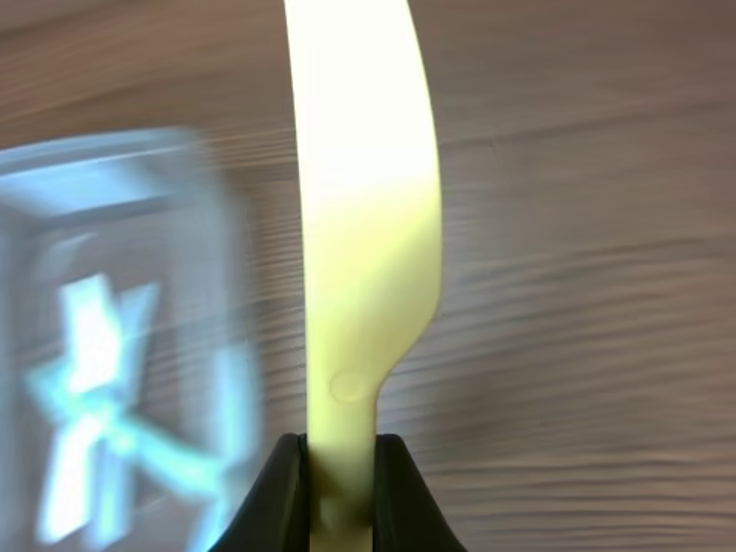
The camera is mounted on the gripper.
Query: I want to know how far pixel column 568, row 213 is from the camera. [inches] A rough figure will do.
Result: 13
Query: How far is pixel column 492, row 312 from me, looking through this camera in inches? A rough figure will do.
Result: 13
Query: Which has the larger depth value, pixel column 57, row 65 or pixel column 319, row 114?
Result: pixel column 57, row 65
